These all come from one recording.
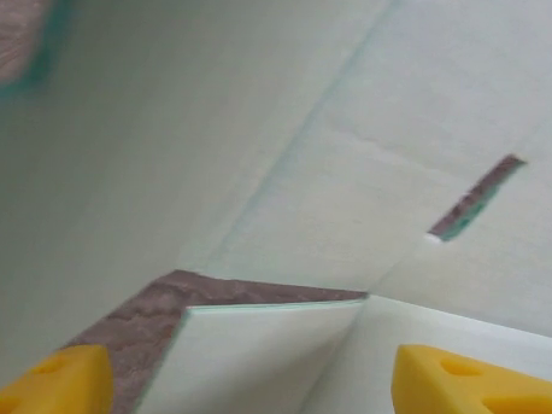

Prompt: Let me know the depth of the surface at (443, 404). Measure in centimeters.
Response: 7.3 centimetres

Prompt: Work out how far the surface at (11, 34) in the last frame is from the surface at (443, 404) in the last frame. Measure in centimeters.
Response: 40.2 centimetres

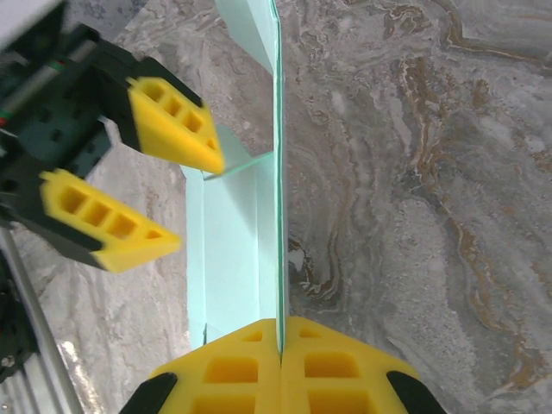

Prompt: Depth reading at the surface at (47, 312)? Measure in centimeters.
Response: 44.2 centimetres

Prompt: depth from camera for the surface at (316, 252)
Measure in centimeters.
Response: 33.2 centimetres

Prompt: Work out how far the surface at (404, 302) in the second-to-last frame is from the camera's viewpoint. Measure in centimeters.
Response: 10.3 centimetres

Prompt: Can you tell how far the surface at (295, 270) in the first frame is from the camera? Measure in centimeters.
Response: 8.5 centimetres

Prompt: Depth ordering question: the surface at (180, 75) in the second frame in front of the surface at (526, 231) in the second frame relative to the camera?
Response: no

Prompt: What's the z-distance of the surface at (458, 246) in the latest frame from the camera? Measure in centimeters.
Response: 28.7 centimetres

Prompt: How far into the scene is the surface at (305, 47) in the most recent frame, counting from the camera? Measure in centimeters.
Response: 41.9 centimetres

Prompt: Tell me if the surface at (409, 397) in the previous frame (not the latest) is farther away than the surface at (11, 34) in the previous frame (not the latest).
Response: no

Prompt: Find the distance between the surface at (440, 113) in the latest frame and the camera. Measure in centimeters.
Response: 32.9 centimetres

